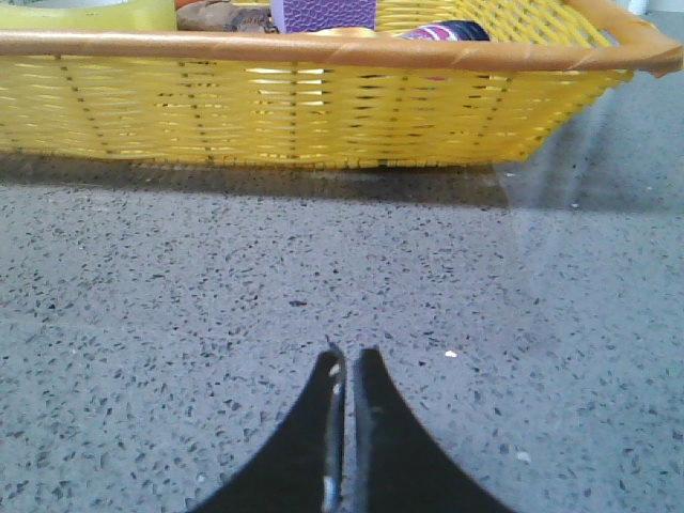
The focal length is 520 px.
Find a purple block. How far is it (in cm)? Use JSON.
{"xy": [293, 15], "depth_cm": 32.3}
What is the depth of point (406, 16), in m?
0.428
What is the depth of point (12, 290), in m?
0.190
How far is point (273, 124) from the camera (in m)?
0.224
